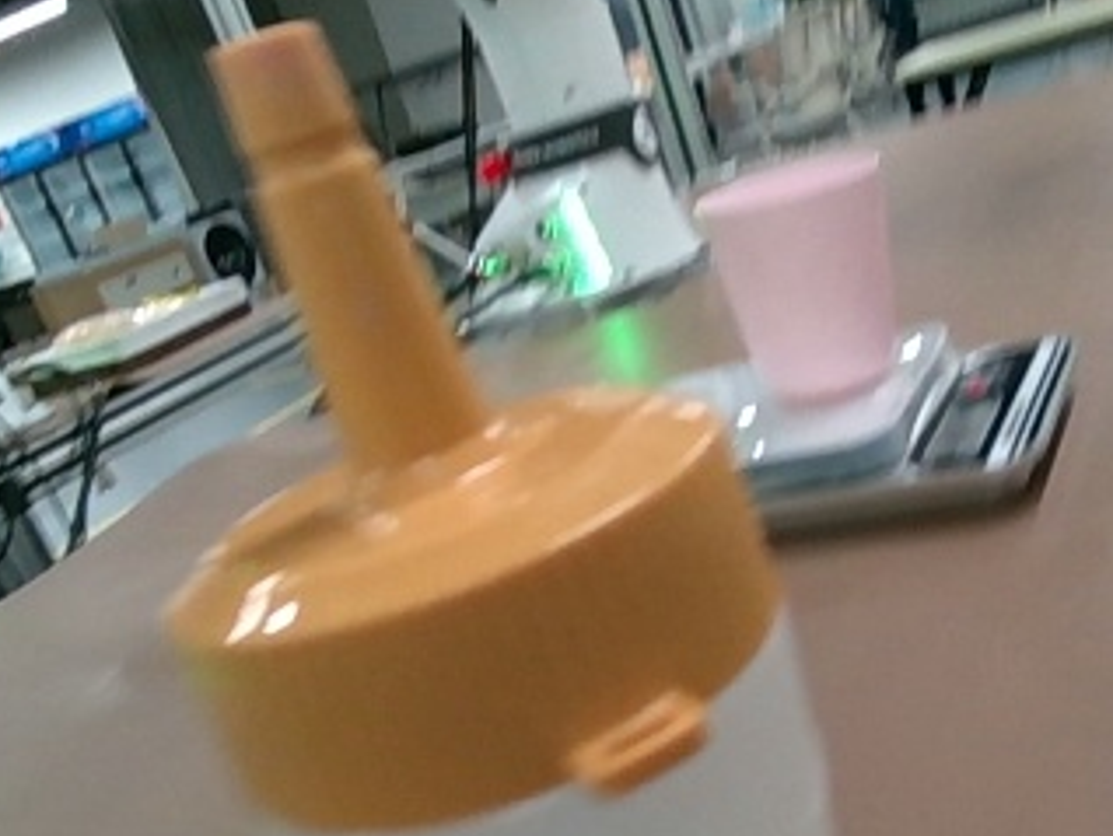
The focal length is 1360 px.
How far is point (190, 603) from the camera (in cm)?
11.5
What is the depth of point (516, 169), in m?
1.16
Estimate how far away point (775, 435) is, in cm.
52.9
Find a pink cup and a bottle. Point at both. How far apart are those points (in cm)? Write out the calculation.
Pink cup: at (799, 229), depth ≈ 51.6 cm
Bottle: at (488, 655), depth ≈ 10.0 cm
Gap in the image plane ≈ 15.5 cm
Depth gap = 51.6 - 10.0 = 41.6 cm
Distance = √(gap in the image plane² + depth gap²) = √(15.5² + 41.6²) = 44.4 cm
